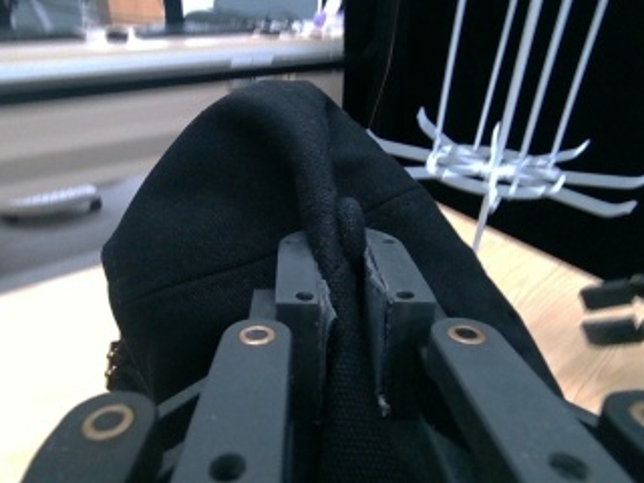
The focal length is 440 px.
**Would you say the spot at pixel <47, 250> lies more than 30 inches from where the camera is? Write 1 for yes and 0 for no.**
1

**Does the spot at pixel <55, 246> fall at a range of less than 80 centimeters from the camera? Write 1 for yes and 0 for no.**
0

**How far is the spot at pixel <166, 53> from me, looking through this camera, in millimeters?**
Depth: 1385 millimeters.

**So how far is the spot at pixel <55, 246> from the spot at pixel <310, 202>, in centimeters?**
It's about 177.1 centimeters.

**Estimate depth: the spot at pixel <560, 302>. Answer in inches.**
Roughly 21.4 inches from the viewpoint.

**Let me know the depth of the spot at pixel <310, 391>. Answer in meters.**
The camera is 0.087 meters from the spot at pixel <310, 391>.

